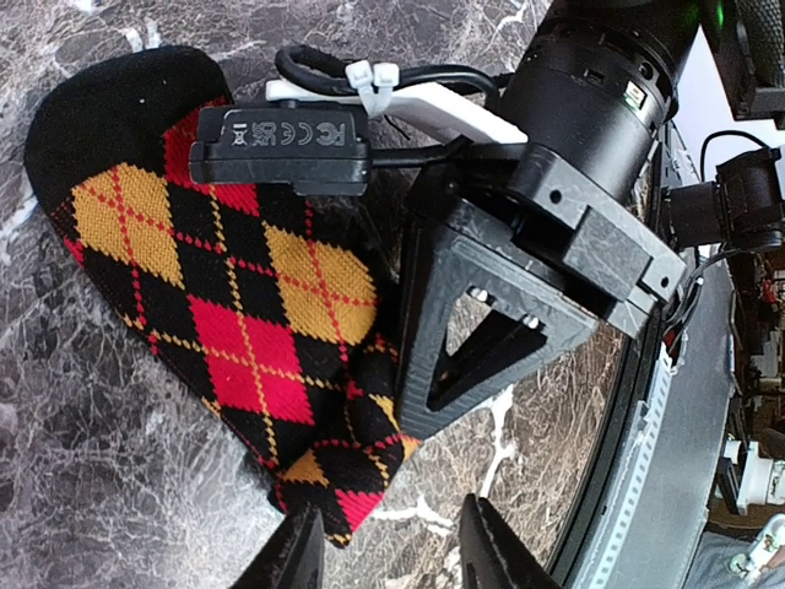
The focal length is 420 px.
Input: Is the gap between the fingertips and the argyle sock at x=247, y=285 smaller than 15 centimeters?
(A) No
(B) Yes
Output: B
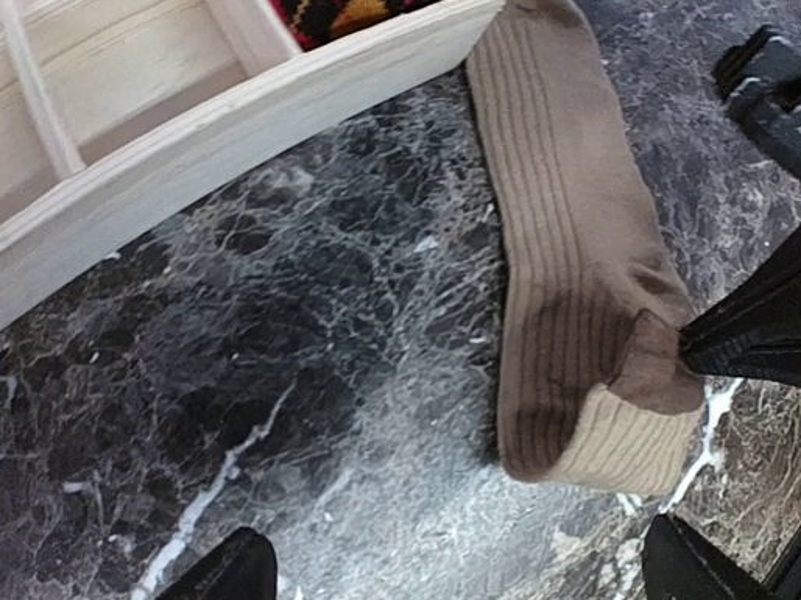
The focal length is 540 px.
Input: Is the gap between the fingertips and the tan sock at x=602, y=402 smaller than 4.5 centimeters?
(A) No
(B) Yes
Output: A
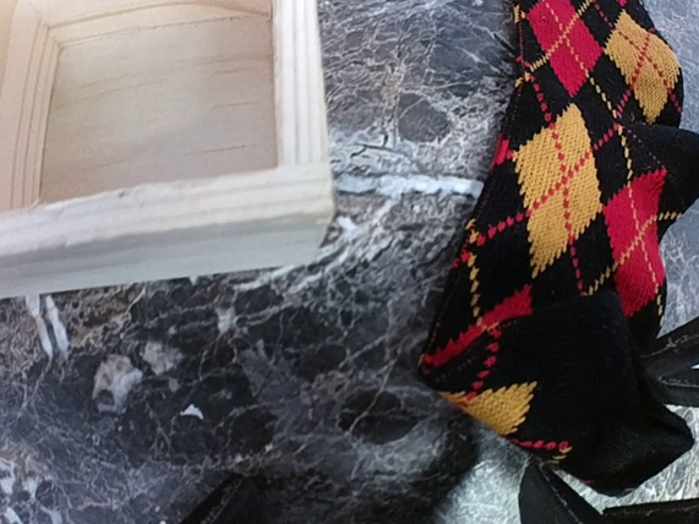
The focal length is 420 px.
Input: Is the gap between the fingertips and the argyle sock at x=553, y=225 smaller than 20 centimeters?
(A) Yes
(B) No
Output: A
